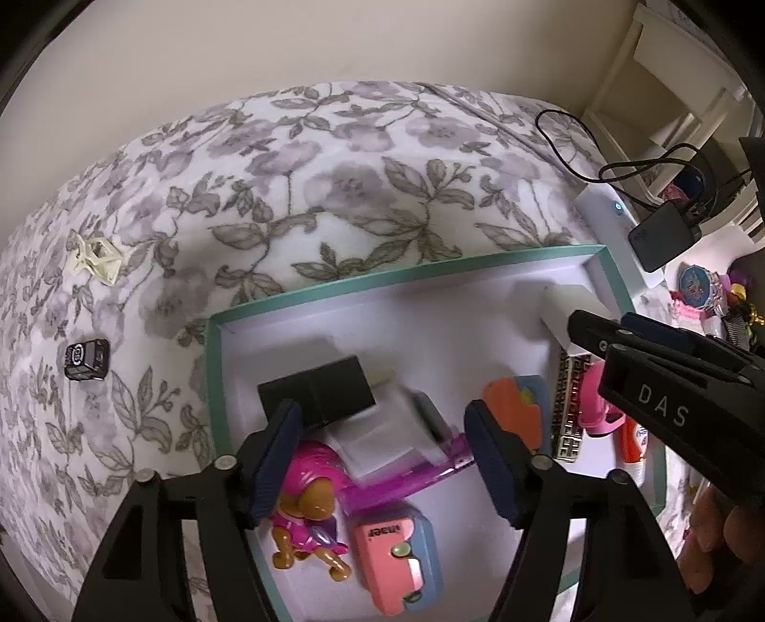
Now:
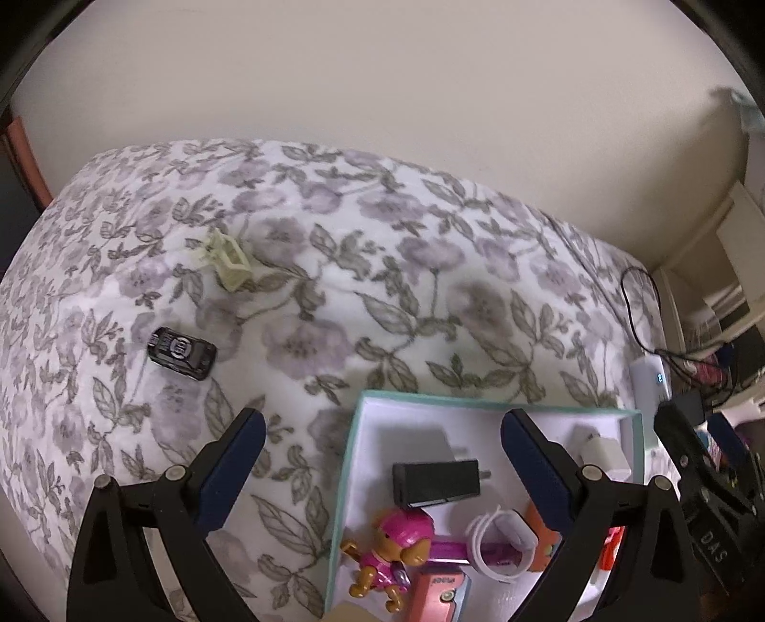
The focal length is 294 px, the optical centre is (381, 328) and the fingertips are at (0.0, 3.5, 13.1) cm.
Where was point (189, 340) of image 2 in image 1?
[81, 344]
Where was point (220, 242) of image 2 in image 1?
[85, 246]
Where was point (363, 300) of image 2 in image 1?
[212, 231]
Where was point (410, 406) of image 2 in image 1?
[276, 318]
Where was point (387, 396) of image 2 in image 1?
[239, 315]
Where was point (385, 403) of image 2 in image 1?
[246, 325]
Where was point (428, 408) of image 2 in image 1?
[297, 313]
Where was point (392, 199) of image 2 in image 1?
[240, 131]
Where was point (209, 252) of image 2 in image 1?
[79, 259]
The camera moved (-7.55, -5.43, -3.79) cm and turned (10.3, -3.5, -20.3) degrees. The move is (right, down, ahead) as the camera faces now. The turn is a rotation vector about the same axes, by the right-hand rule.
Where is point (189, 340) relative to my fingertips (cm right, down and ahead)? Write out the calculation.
Match in image 1: (81, 344)
Lens distortion: too large to triangulate
Depth ≈ 19.8 cm
Right of the camera ≈ -15.3 cm
Down from the camera ≈ 1.0 cm
From the fingertips = (right, down, depth) − fingertips = (-15.3, 1.0, 19.8) − (0.0, 3.5, 13.1) = (-15.3, -2.5, 6.7) cm
Would closing now pinch that exact spot? no
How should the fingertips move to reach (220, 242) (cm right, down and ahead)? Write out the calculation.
Match in image 1: (85, 246)
Lens distortion: too large to triangulate
Depth ≈ 21.4 cm
Right of the camera ≈ -13.6 cm
Down from the camera ≈ -7.2 cm
From the fingertips = (right, down, depth) − fingertips = (-13.6, -7.2, 21.4) − (0.0, 3.5, 13.1) = (-13.6, -10.7, 8.3) cm
Would closing now pinch that exact spot? no
